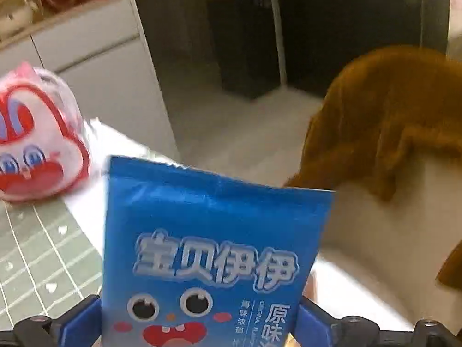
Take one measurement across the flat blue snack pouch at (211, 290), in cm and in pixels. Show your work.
Physical size ≈ 6.5 cm
Opposite edges: (103, 272), (297, 305)
Apparent size = √((297 - 103)² + (305 - 272)²) = 197 px
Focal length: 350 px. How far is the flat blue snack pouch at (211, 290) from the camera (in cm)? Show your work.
Depth = focal length · physical size / apparent size = 350 · 6.5 / 197 = 11.5 cm
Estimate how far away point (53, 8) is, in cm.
122.8
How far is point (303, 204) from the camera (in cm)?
10.2
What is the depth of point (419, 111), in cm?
45.5
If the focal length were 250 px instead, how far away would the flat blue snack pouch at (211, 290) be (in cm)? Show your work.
Depth = focal length · physical size / apparent size = 250 · 6.5 / 197 = 8.2 cm
